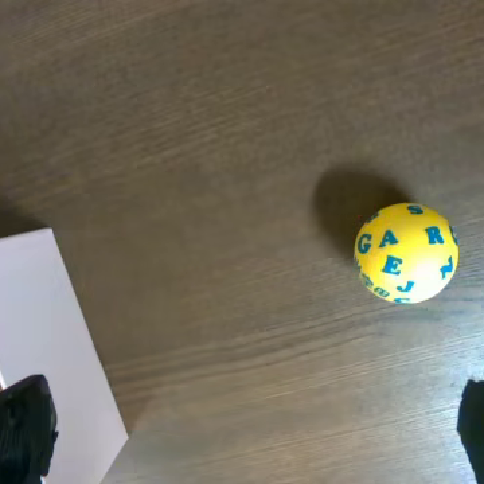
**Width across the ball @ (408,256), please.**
My estimate is 62 mm.

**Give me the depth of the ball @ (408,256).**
Estimated at 261 mm.

